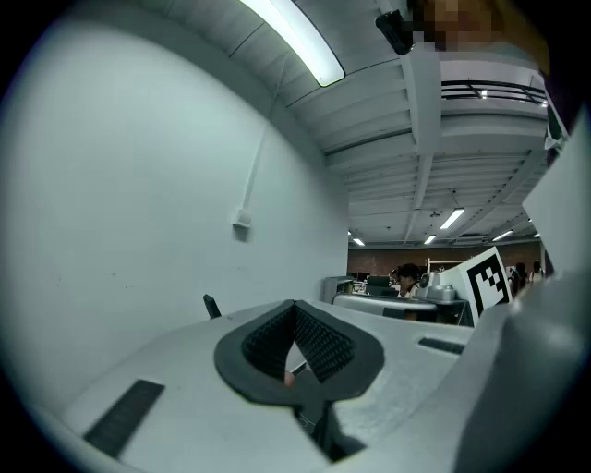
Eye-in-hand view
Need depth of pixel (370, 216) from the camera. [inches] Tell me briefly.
Pixel (370, 216) lies at roughly 137.8 in from the camera.

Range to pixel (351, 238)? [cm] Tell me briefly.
The depth of pixel (351, 238) is 451.3 cm.

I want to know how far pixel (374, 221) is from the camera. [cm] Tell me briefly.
Seen from the camera, pixel (374, 221) lies at a depth of 377.4 cm.

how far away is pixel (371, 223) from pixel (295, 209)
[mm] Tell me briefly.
The distance separating pixel (295, 209) and pixel (371, 223) is roughly 3609 mm.

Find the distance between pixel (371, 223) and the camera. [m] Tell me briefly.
Pixel (371, 223) is at a depth of 3.917 m.

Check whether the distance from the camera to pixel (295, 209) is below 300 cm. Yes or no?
Yes.

